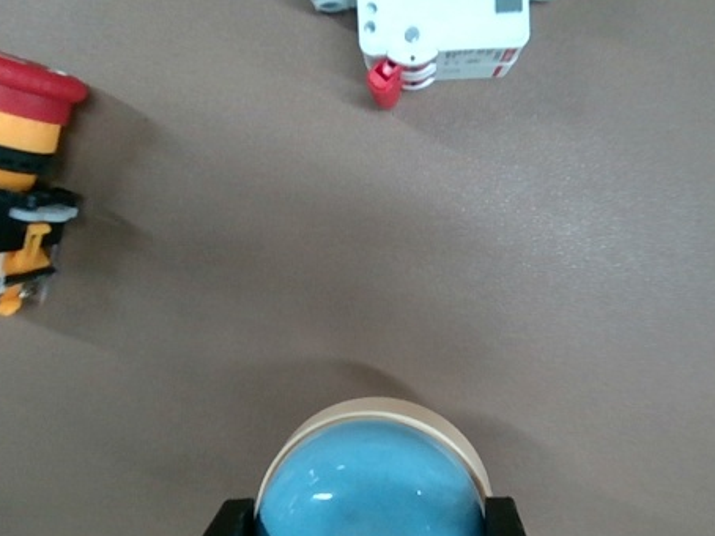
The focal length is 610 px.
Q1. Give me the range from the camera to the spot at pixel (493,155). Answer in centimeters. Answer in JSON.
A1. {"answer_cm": 19.5}

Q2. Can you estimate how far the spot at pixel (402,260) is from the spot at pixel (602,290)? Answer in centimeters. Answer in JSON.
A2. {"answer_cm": 6.7}

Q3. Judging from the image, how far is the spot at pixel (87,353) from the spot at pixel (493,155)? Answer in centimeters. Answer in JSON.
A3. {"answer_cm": 15.1}

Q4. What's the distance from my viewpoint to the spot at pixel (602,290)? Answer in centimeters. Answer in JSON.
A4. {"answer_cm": 19.5}

